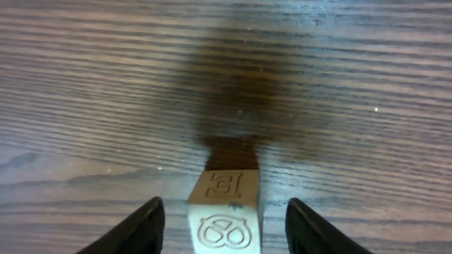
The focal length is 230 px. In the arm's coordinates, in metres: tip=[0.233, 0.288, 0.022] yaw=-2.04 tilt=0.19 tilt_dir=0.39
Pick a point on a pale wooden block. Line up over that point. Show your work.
Pale wooden block: pixel (227, 185)
Where the gripper would land: (223, 210)
Gap right in the image: about 0.000 m
Gap up in the image: about 0.006 m
Image right, in the arm's axes = (cos(yaw), sin(yaw)) = (cos(-2.04), sin(-2.04)) = (-0.452, -0.892)
Image up, in the arm's axes = (-sin(yaw), cos(yaw)) = (0.892, -0.452)
Move = gap right * image right + gap up * image up = 0.000 * (-0.452, -0.892) + 0.006 * (0.892, -0.452) = (0.005, -0.003) m
New position = tip + move = (0.233, 0.288) + (0.005, -0.003) = (0.238, 0.285) m
Distance to move = sqrt(0.005^2 + (-0.003)^2) = 0.006 m
Lined up already (within 0.02 m)? 0.006 < 0.02, so yes
